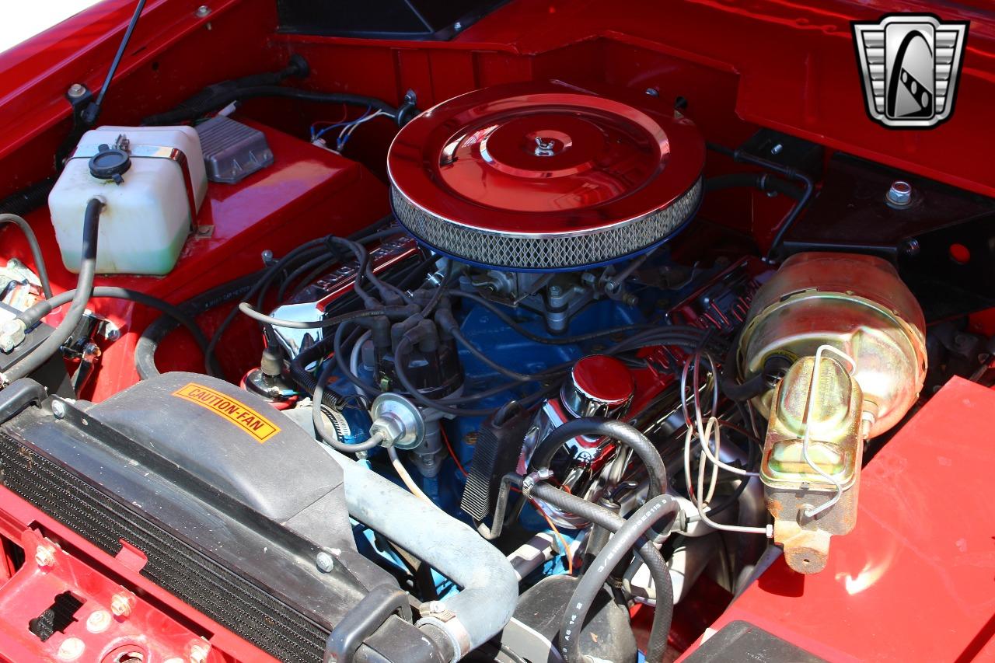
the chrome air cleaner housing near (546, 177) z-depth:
164.0 centimeters
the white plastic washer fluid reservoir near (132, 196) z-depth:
180.2 centimeters
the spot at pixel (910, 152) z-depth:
163.4 centimeters
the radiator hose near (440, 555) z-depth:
145.3 centimeters
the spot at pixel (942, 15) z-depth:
159.4 centimeters
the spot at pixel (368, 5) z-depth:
206.0 centimeters
